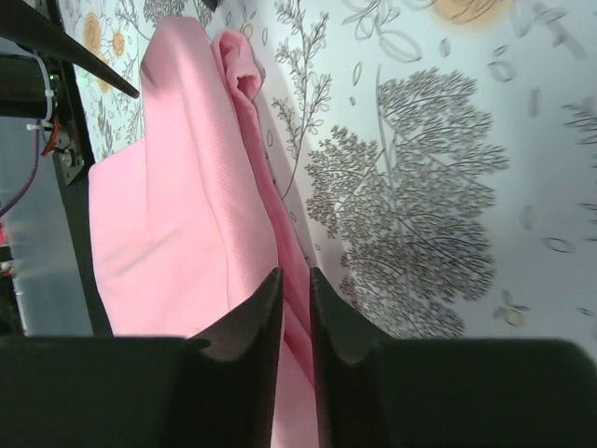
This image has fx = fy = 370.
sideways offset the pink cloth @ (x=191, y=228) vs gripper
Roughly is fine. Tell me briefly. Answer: Probably 0.06m to the left.
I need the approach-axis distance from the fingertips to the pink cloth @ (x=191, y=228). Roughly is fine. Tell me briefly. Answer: About 0.05m.
